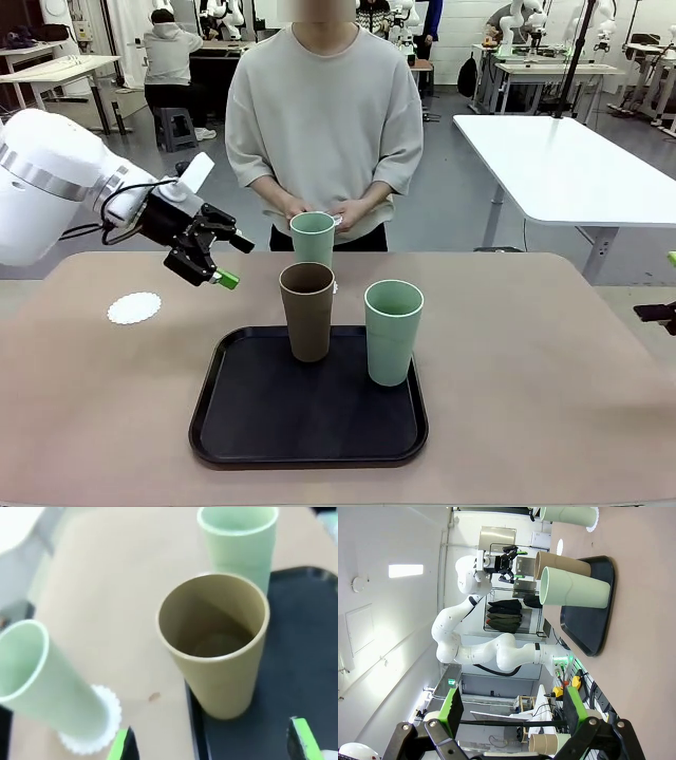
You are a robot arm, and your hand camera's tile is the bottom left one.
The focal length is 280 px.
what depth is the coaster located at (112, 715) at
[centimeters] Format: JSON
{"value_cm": 35.0}
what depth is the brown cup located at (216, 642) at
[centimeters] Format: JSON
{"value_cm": 29.4}
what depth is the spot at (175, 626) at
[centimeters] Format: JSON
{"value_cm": 24.0}
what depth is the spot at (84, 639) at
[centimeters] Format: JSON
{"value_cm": 44.1}
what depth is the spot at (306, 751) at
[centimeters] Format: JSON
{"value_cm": 9.9}
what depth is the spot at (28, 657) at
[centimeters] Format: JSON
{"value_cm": 28.4}
